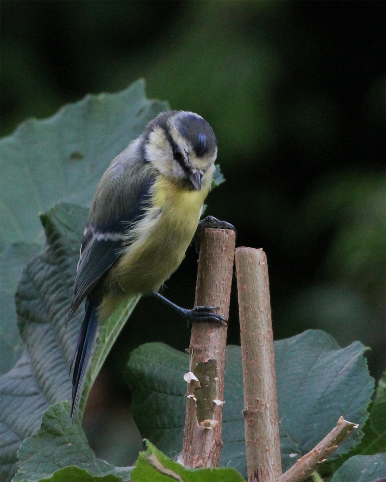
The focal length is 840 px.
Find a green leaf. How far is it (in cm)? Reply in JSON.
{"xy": [298, 396], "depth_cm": 26.6}
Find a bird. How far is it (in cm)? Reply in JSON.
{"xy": [144, 223], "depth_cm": 32.9}
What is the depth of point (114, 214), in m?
0.335
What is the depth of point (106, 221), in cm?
33.3
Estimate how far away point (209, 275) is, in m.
0.249
